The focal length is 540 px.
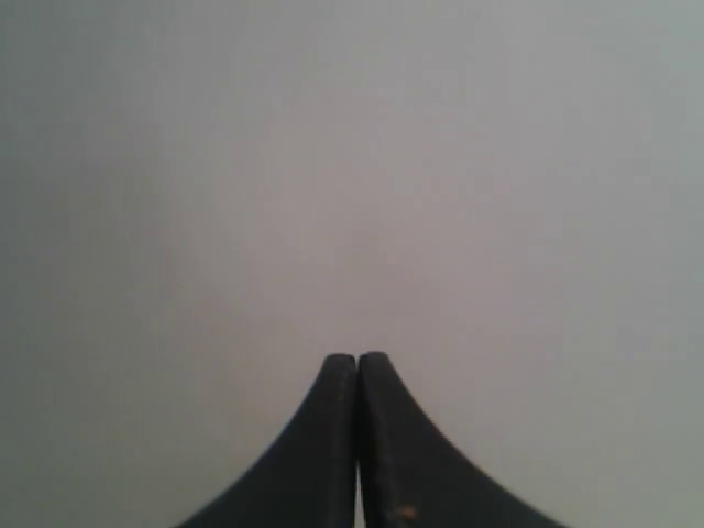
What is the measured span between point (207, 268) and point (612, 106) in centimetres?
26.5

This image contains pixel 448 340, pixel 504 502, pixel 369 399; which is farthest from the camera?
pixel 448 340

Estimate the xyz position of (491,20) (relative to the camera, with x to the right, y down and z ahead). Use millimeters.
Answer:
(84, -133, 327)

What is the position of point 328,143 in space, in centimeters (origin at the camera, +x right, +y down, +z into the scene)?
(-1.3, -5.8, 31.9)

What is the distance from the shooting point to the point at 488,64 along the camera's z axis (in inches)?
12.92

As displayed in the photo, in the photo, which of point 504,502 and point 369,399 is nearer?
point 504,502

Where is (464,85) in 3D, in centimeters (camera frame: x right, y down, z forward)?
(6.9, -9.5, 32.8)

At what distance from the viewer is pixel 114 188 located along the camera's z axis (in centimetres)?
30.6

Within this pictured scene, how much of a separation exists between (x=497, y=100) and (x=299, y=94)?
12.0cm

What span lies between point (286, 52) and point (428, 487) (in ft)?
0.94

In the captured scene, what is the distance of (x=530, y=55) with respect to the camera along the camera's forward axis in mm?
331

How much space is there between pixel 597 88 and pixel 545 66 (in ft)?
0.12

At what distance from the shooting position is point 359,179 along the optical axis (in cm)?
32.2

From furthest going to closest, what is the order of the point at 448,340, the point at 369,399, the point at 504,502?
the point at 448,340, the point at 369,399, the point at 504,502

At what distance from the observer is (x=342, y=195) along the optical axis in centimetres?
32.2

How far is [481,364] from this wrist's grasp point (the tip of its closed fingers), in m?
0.24

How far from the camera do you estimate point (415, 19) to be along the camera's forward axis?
12.66 inches

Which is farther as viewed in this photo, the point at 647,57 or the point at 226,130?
the point at 647,57

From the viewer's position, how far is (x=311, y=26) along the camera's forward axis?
314mm

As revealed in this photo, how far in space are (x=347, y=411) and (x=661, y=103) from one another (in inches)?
13.28

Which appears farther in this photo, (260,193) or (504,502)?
(260,193)

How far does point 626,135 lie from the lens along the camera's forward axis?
0.34 m

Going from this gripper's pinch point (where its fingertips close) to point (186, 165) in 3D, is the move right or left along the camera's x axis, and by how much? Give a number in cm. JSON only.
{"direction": "left", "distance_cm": 9.5}

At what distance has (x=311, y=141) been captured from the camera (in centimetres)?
31.7

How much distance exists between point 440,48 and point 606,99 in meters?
0.11

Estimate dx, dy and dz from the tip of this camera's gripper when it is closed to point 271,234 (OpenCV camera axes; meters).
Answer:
(-0.048, -0.038, 0.197)

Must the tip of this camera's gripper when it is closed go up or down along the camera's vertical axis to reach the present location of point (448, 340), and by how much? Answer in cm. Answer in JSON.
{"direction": "down", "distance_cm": 2.7}
